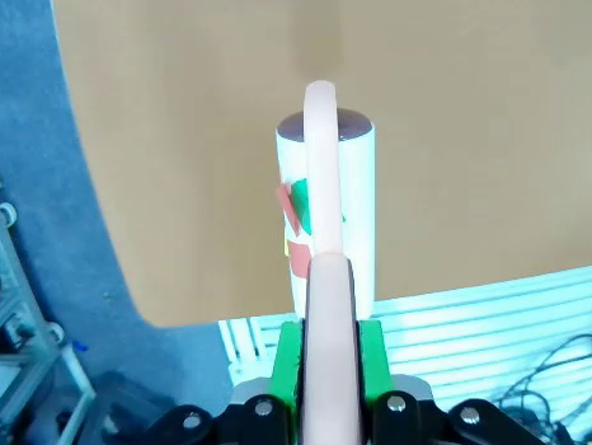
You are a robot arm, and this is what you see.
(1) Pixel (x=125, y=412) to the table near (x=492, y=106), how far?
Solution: roughly 1.63 metres
